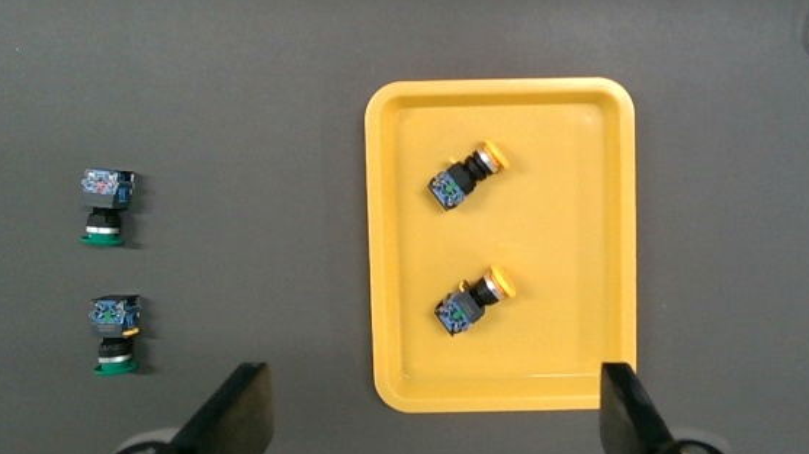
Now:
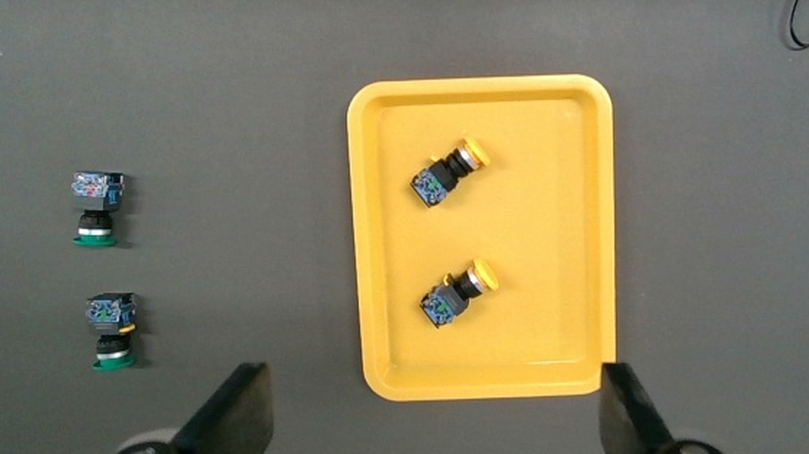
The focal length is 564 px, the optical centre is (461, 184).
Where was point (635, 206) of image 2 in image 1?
[656, 214]
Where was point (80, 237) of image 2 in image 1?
[88, 235]
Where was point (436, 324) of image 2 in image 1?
[451, 332]
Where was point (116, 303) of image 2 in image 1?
[121, 305]
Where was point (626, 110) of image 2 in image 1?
[648, 116]
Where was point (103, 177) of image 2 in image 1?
[114, 175]
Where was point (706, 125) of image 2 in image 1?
[729, 132]
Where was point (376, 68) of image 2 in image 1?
[395, 69]
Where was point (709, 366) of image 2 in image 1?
[732, 381]
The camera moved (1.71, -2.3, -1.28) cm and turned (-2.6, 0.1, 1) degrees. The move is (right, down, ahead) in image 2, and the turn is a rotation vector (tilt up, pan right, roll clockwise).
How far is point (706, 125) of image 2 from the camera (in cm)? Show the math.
Match in image 1: (729, 132)
Lens distortion: small
Corrected for the turn = (729, 132) rotated by (2.6, -0.1, -1) degrees = (728, 101)
Parallax in y = 101 - 125 = -24 px
Pixels from centre = 101 - 184 = -83 px
Depth = (focal length * move down - pixels from centre * move ahead) / parallax = (564 * (-2.3) - (-83) * (-1.28)) / (-24) = (-1297.2 - 106.24) / (-24) = -1403.44 / (-24) = 58.5 cm
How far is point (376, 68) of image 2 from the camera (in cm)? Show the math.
Match in image 1: (395, 69)
Lens distortion: small
Corrected for the turn = (395, 69) rotated by (2.6, -0.1, -1) degrees = (391, 43)
Parallax in y = 43 - 68 = -25 px
Pixels from centre = 43 - 184 = -141 px
Depth = (focal length * move down - pixels from centre * move ahead) / parallax = (564 * (-2.3) - (-141) * (-1.28)) / (-25) = (-1297.2 - 180.48) / (-25) = -1477.68 / (-25) = 59.1 cm
